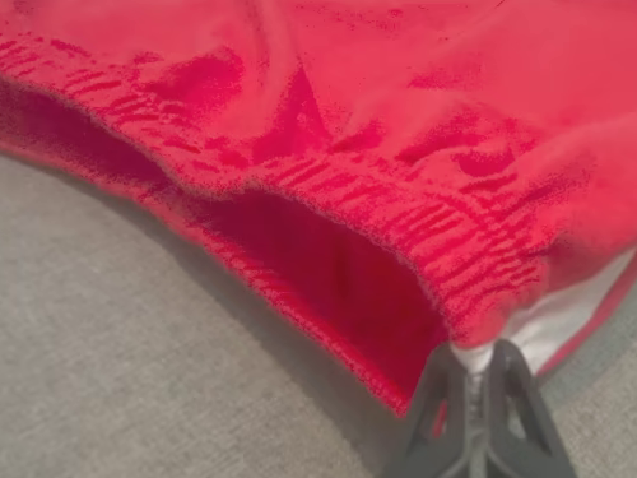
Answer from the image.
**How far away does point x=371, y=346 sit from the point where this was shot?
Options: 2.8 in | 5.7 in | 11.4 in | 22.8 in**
5.7 in

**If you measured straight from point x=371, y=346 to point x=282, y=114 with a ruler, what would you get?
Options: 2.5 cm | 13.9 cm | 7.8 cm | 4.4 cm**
7.8 cm

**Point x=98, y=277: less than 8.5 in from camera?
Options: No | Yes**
Yes

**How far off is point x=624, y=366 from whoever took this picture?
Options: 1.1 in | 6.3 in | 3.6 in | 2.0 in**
6.3 in

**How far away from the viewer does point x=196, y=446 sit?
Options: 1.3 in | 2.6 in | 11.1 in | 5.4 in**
5.4 in

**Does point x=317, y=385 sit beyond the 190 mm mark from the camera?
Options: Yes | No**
No

